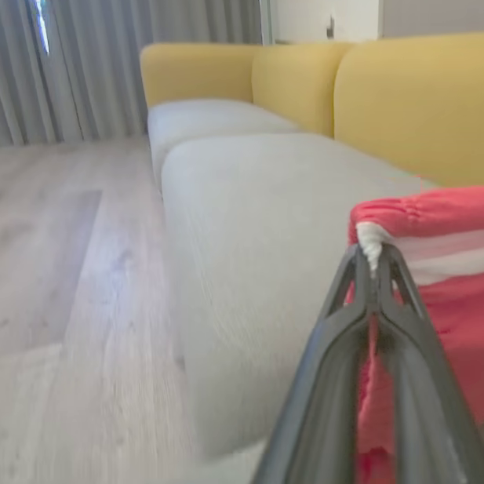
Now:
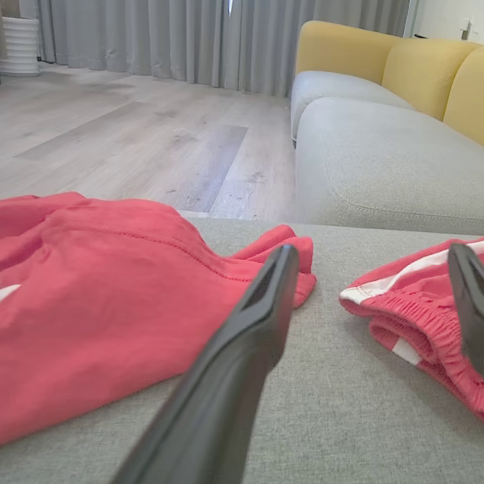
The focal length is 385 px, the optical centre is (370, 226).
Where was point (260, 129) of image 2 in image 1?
[120, 187]
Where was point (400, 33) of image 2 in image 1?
[258, 40]
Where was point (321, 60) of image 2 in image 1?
[174, 87]
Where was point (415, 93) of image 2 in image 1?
[294, 108]
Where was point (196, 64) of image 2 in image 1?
[21, 121]
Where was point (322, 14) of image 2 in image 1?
[162, 30]
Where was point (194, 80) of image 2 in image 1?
[24, 140]
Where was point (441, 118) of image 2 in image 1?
[331, 133]
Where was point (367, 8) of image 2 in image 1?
[214, 16]
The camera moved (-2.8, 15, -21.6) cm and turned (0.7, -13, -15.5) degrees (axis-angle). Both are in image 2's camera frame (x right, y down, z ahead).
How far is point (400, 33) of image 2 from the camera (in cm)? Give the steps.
Match in image 1: (258, 40)
Lens distortion: small
Corrected for the turn = (258, 40) rotated by (-0.7, 13, 15.5) degrees = (398, 39)
Disparity in y = 39 - 33 = 6 px, too small to triangulate
Depth by eye ~ 339.0 cm
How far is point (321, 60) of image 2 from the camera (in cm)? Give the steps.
Match in image 1: (174, 87)
Lens distortion: small
Corrected for the turn = (174, 87) rotated by (-0.7, 13, 15.5) degrees = (313, 69)
Disparity in y = 69 - 60 = 9 px, too small to triangulate
Depth by eye ~ 258.8 cm
